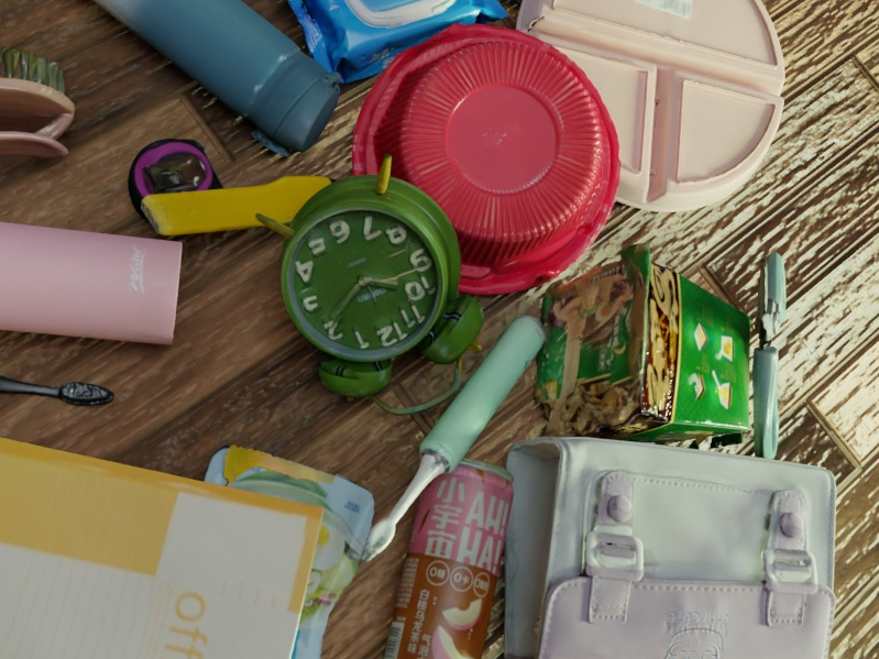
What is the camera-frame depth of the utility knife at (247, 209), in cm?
66.0
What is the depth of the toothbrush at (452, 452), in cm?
62.0
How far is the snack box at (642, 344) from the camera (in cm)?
66.9
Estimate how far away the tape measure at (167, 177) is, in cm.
66.1
